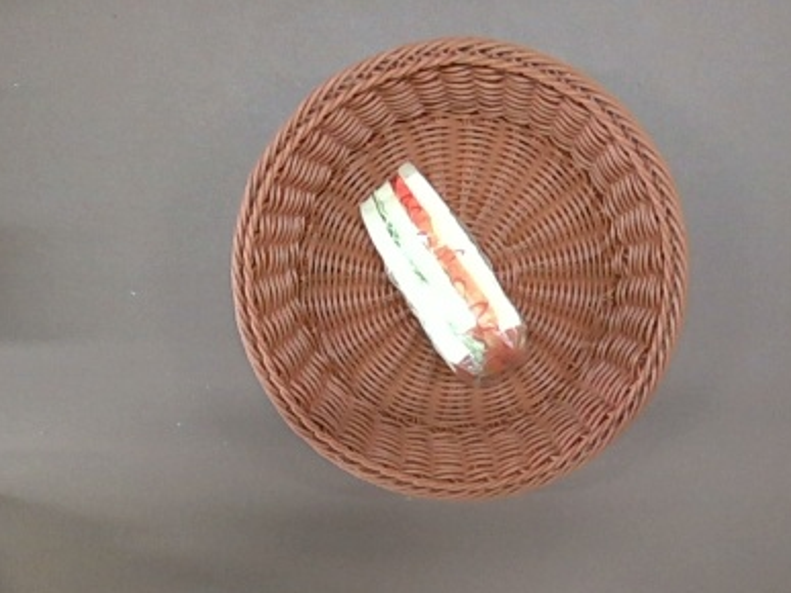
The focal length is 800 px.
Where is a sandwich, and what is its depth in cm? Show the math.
Location: (442, 270)
Edges: (404, 294), (477, 248)
Size in pixels = √((477 - 404)² + (294 - 248)²) = 86 px
Actual size ≈ 5.1 cm
Depth = focal length · actual size / size in pixels = 800 · 5.1 / 86 = 47.4 cm
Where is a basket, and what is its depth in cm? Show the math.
Location: (299, 354)
Edges: (459, 39), (459, 497)
Size in pixels = 497 - 39 = 458 px
Actual size ≈ 29.0 cm
Depth = focal length · actual size / size in pixels = 800 · 29.0 / 458 = 50.7 cm
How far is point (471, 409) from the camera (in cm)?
57.2
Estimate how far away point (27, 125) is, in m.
0.54
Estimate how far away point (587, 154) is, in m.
0.52
